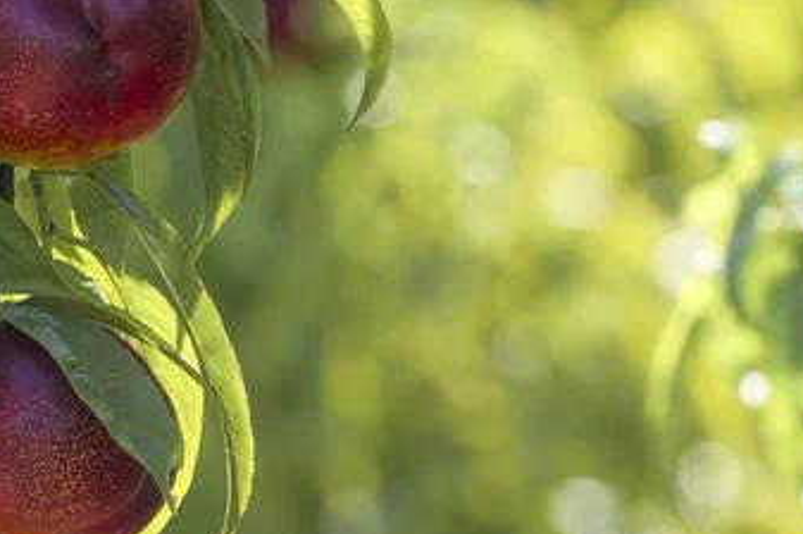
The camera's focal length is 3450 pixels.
Tell me the distance from the camera to the green leaf near <203, 344>.
Roughly 87.7 cm.
For this image, determine the depth of the nectarine near <63, 36>.
Its depth is about 82.0 cm.
what is distance between the green leaf near <203, 344> and the nectarine near <63, 36>
About 10.1 cm, straight-line.
